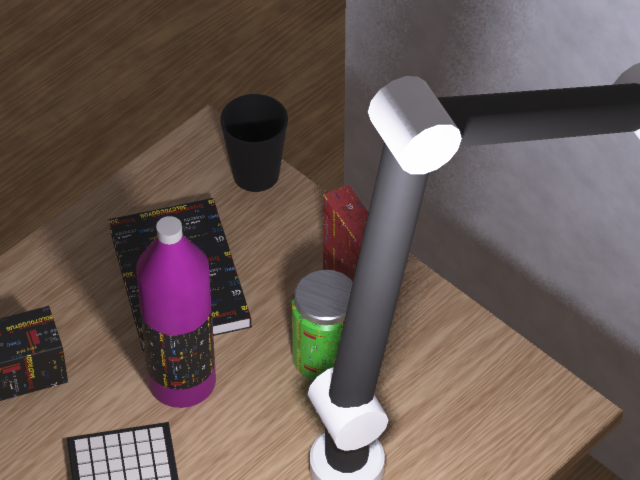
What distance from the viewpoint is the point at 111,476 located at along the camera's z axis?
2.763 metres

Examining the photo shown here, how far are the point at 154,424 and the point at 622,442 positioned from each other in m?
0.961

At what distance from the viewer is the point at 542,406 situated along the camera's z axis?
2850 mm

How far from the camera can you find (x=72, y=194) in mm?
3934

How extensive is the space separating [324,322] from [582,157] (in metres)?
0.547

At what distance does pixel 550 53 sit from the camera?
303.5cm

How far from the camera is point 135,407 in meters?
2.850

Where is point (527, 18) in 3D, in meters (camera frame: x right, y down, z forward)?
(0.282, -0.301, 3.027)

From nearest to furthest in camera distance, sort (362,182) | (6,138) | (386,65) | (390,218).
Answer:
(390,218)
(386,65)
(362,182)
(6,138)

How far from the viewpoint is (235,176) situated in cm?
307.3

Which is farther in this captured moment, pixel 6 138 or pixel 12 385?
pixel 6 138

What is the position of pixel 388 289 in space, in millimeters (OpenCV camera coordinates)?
(77, 55, 2490)

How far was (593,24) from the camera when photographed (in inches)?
115.30

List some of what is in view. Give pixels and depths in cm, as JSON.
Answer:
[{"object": "cup", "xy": [254, 140], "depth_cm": 309.5}, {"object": "jar", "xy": [318, 320], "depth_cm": 277.3}]

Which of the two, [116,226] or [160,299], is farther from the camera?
[116,226]

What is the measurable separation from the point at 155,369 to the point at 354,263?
287 mm

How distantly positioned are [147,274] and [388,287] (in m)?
0.339

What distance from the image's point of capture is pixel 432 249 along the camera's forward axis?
3570mm
